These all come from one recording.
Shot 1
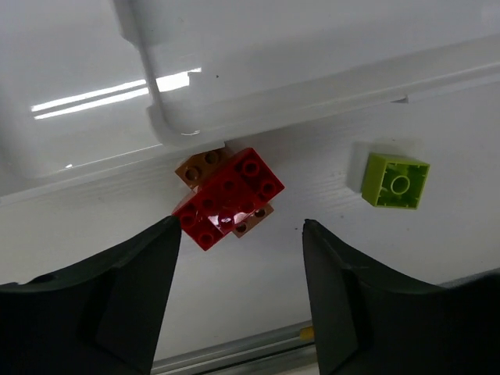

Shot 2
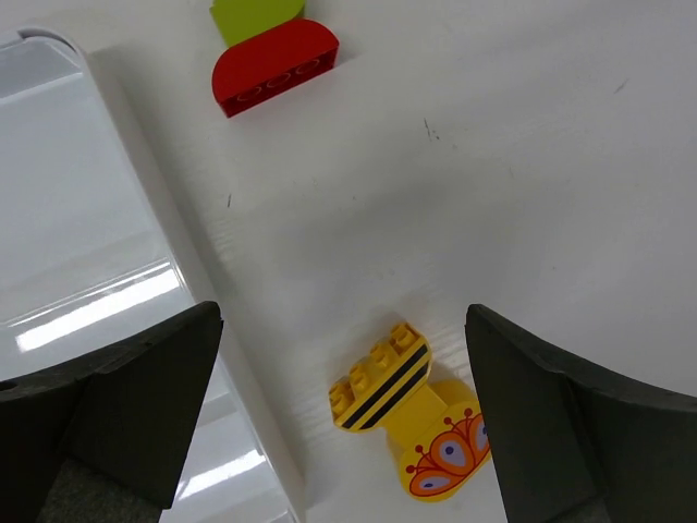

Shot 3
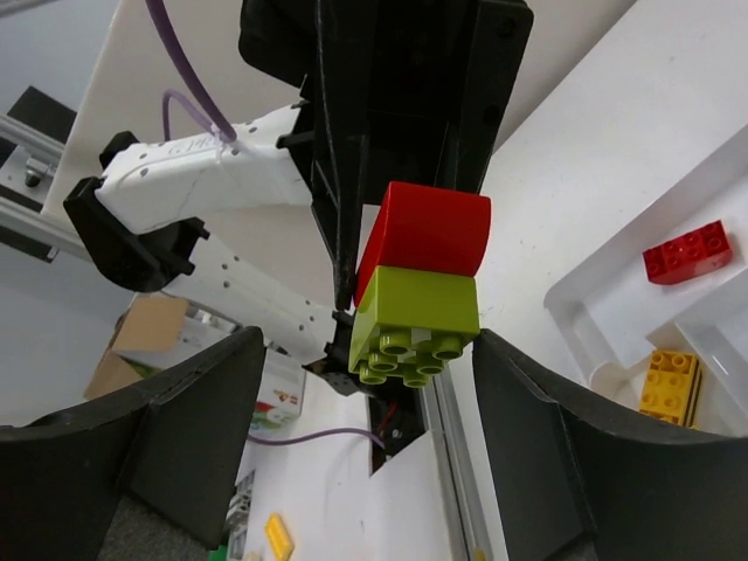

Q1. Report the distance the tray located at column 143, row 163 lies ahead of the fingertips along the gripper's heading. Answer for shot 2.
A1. 9.0 cm

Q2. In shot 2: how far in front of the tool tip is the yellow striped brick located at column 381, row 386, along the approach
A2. 0.8 cm

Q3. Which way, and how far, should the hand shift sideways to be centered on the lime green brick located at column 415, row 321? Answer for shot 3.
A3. 1.5 cm right

